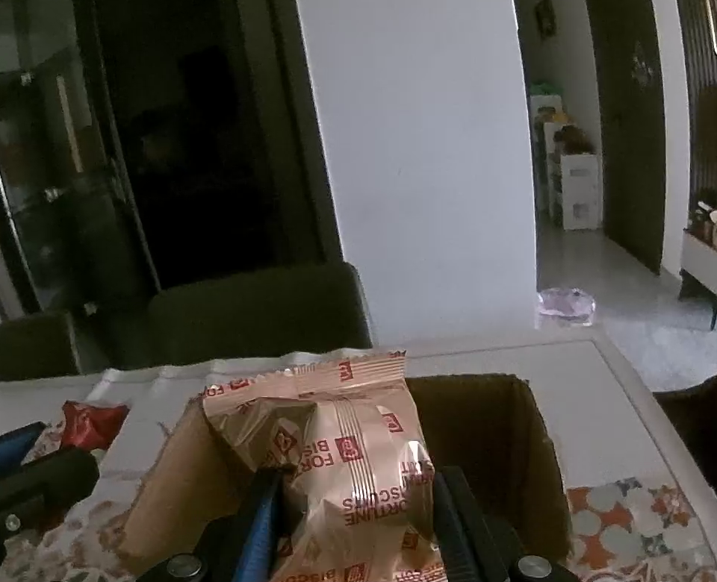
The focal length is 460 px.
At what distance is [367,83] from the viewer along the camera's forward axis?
1.213 m

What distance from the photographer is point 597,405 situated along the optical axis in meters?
0.453

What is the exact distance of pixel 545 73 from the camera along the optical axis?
3.636 meters

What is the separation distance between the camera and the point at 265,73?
1.350 metres

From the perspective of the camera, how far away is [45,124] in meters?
1.407

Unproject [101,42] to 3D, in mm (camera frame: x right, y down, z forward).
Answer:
(-905, -932, 1298)

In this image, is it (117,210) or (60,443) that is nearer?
(60,443)

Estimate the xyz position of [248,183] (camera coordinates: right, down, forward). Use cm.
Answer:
(-37.7, -37.7, 153.9)

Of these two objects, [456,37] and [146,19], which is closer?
[456,37]

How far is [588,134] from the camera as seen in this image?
124.45 inches

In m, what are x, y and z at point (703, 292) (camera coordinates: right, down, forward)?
(1.780, -0.062, 1.905)

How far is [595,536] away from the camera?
30.2 cm

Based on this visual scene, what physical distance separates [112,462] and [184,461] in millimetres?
302

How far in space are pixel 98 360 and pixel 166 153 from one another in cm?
95.8

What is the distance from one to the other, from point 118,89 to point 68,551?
1.529 metres

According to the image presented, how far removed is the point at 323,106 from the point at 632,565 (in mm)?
1266

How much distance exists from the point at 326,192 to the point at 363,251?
213 mm

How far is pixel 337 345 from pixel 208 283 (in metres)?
0.234

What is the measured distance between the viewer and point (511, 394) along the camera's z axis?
28.3 centimetres

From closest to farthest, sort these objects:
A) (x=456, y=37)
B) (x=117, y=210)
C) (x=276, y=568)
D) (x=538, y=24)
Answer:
1. (x=276, y=568)
2. (x=456, y=37)
3. (x=117, y=210)
4. (x=538, y=24)

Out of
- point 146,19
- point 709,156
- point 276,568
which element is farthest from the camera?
point 709,156

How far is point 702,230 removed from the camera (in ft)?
5.949

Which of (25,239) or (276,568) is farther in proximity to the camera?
(25,239)
